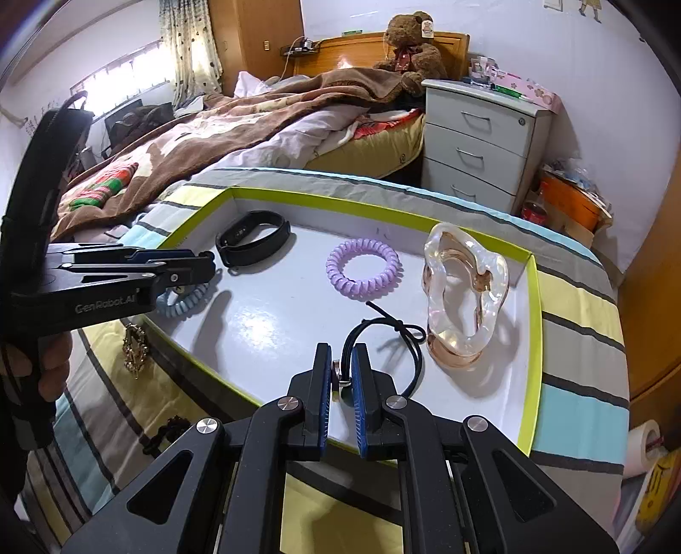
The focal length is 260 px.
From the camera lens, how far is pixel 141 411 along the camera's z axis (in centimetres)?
12.5

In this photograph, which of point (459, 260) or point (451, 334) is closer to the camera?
point (451, 334)

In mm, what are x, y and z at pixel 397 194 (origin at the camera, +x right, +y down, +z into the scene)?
(61, -96, 257)

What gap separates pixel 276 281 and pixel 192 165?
1.822 feet

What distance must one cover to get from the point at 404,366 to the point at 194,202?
31.7 cm

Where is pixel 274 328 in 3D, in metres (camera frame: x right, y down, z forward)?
(-0.041, 0.027, 0.162)

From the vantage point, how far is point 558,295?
0.521 feet

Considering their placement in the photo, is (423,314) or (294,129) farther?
(294,129)

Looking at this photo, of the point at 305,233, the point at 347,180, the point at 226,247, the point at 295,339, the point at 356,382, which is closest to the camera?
the point at 356,382

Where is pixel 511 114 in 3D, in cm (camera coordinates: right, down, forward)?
(50.1, -49.6, 51.0)

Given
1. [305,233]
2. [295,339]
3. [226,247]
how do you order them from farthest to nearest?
1. [305,233]
2. [226,247]
3. [295,339]

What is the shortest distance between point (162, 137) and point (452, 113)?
120.4 centimetres

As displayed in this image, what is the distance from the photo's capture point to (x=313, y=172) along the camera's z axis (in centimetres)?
30.8

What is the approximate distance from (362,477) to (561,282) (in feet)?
0.703

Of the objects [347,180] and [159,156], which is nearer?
[347,180]

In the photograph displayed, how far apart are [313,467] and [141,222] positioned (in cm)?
37.2

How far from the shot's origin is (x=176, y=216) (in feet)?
0.923

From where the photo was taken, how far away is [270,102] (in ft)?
3.029

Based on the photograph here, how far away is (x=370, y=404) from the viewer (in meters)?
0.077

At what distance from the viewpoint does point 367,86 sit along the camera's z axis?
78.4 cm

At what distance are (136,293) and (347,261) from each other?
0.471 ft

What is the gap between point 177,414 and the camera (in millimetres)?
126

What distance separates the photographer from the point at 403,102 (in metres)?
0.824
